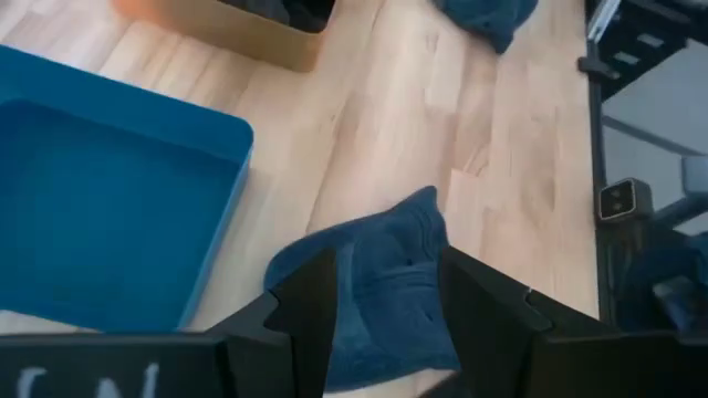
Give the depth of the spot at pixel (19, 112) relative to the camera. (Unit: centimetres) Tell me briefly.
Roughly 33.5 cm.
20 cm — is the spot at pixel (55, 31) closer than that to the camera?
no
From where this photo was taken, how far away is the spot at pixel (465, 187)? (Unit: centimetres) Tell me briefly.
The spot at pixel (465, 187) sits about 41.9 cm away.
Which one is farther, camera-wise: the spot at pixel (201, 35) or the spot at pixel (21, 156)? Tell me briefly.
The more distant is the spot at pixel (201, 35).
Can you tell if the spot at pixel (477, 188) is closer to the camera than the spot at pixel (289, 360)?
no
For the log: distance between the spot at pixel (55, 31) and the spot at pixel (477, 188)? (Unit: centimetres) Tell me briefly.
My estimate is 49.0 cm.
